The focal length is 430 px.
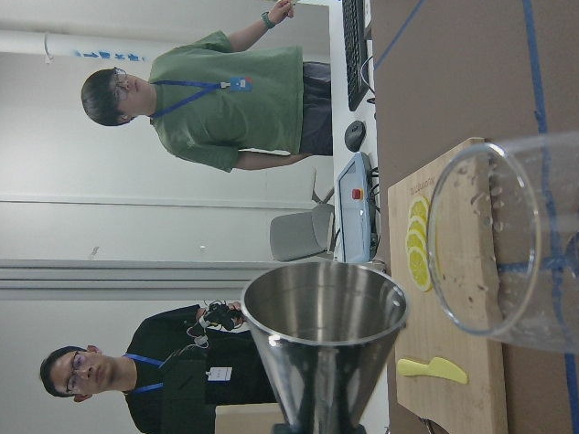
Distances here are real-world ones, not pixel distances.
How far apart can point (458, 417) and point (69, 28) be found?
2672 millimetres

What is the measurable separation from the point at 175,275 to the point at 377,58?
1.752 feet

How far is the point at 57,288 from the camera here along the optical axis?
0.638 meters

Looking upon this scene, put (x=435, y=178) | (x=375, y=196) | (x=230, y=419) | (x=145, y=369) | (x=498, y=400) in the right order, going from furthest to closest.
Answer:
(x=145, y=369) > (x=230, y=419) > (x=375, y=196) > (x=435, y=178) > (x=498, y=400)

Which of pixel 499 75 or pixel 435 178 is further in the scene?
pixel 435 178

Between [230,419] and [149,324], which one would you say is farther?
[149,324]

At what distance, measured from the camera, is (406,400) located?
59.9 centimetres

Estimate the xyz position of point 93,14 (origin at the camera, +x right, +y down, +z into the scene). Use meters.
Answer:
(-1.044, -1.083, 2.268)

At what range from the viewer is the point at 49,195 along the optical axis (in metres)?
2.481

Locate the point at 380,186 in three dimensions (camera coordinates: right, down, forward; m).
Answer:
(0.163, -0.054, 0.759)

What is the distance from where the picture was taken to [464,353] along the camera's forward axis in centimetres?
46.0

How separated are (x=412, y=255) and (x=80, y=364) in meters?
1.620

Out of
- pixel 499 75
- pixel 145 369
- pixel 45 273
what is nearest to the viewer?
pixel 499 75

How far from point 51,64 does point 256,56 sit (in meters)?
1.645

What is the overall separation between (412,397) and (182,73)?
4.639 ft

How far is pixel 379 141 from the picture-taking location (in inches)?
30.42

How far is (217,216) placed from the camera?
2.631 metres

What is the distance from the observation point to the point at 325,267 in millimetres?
204

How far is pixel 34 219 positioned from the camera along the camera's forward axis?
2.450 metres

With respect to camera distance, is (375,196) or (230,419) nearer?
(375,196)

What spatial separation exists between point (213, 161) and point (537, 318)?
1688 millimetres

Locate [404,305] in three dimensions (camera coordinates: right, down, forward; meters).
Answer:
(0.046, 0.035, 0.169)

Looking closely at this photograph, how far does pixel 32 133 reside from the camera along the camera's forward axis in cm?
251.3
